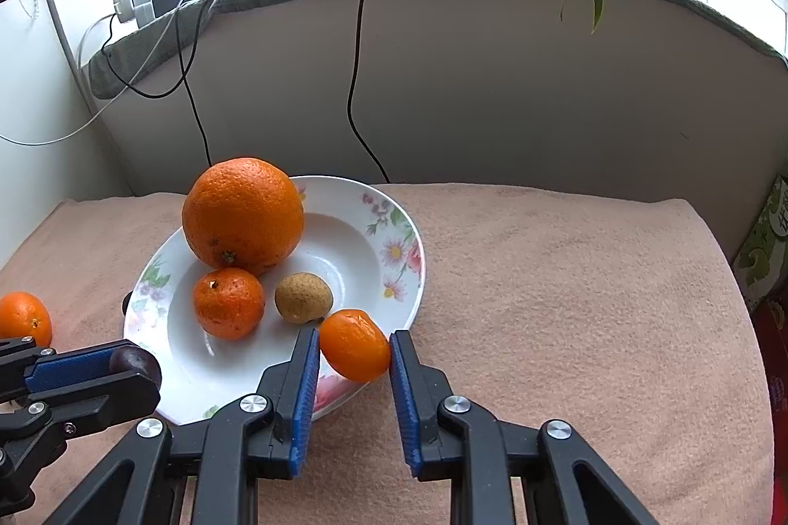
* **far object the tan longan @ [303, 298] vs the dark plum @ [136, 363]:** the tan longan
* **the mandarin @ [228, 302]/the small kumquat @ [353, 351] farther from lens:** the mandarin
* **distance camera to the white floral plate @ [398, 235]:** 187 mm
